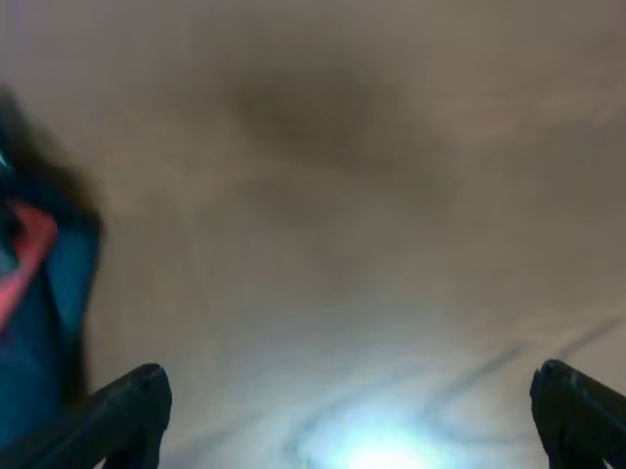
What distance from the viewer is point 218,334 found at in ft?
1.14

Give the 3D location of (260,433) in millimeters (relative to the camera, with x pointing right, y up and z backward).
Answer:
(-41, -155, -335)

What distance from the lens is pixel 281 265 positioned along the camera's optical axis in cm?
35.6

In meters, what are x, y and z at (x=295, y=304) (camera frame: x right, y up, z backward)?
(-0.014, -0.057, -0.351)

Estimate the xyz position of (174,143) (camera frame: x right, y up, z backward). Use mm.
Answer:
(-118, 78, -377)

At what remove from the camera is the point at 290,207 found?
364 mm

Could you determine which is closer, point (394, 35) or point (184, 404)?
point (184, 404)

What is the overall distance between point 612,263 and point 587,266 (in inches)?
0.91

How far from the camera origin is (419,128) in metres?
0.37

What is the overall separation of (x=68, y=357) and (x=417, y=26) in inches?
15.83

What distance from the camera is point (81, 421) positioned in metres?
0.07

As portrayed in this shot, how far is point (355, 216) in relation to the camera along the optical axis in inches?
14.20

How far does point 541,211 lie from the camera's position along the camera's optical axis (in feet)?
1.17

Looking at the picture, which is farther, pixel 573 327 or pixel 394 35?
pixel 394 35

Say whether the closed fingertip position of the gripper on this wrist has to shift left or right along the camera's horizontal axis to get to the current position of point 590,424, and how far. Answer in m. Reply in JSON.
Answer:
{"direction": "right", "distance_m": 0.040}

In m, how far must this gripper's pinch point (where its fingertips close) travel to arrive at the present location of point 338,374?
0.26

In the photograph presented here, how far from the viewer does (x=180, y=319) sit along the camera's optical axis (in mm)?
352

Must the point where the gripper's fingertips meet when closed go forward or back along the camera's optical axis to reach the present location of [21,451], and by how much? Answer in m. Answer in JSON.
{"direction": "back", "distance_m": 0.032}

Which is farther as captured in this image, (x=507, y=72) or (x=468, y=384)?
(x=507, y=72)

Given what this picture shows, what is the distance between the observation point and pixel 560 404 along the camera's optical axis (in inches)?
3.10

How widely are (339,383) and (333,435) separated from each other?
0.04 meters

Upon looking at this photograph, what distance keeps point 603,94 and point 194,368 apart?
43.7 cm

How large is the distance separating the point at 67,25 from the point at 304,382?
37.7cm

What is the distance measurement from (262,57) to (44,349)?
0.939 feet

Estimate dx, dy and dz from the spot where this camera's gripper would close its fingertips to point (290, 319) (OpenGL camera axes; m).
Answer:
(-0.026, -0.036, -0.254)
